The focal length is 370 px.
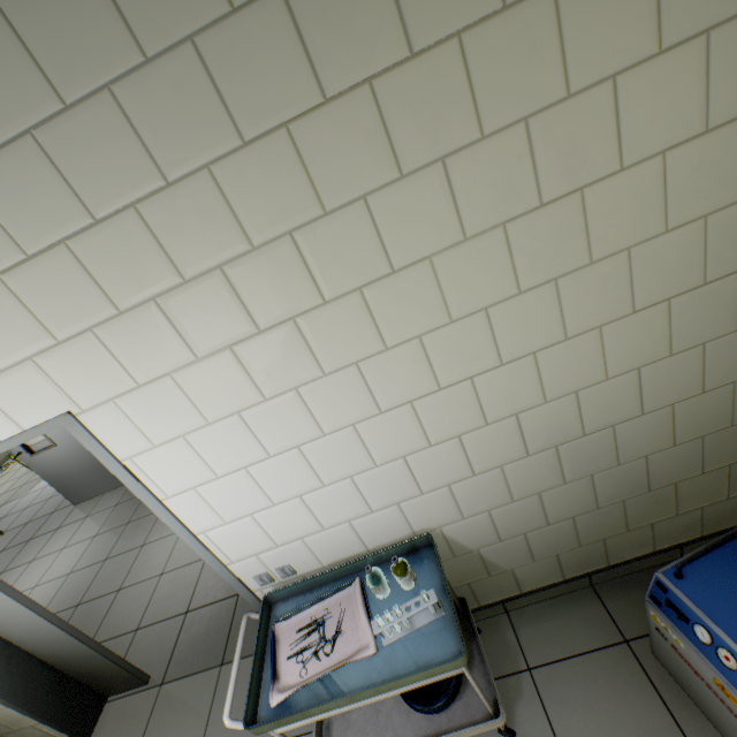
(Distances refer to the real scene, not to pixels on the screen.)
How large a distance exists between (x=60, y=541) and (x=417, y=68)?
21.6 feet

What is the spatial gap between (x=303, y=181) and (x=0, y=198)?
33.7 inches

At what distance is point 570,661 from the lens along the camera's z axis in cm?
187

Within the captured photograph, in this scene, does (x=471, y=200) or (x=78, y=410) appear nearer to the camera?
(x=471, y=200)

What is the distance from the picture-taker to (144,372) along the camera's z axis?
4.33 ft

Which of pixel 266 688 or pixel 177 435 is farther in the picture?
pixel 266 688

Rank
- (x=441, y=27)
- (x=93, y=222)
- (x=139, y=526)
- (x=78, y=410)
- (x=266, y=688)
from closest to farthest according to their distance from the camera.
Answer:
(x=441, y=27)
(x=93, y=222)
(x=78, y=410)
(x=266, y=688)
(x=139, y=526)

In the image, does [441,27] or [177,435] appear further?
[177,435]

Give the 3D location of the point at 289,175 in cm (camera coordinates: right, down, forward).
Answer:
(-23, -56, 107)

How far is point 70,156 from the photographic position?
1010mm

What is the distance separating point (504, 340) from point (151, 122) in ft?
4.19

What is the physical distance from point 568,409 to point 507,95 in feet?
3.77

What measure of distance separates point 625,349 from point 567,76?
0.95 m

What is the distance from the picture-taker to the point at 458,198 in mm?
1129

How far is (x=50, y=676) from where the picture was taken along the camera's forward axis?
97.4 inches

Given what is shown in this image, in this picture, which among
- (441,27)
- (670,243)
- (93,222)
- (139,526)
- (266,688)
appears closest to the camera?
(441,27)

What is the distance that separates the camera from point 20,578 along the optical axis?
458 cm

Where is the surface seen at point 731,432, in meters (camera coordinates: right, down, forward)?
(1.63, 0.29, 1.66)

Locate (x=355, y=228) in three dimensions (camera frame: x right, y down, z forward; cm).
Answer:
(-4, -44, 115)

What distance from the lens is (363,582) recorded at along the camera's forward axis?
173 cm

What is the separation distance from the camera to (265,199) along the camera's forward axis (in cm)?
109

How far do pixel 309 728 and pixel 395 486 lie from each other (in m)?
1.63

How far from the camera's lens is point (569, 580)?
207 centimetres
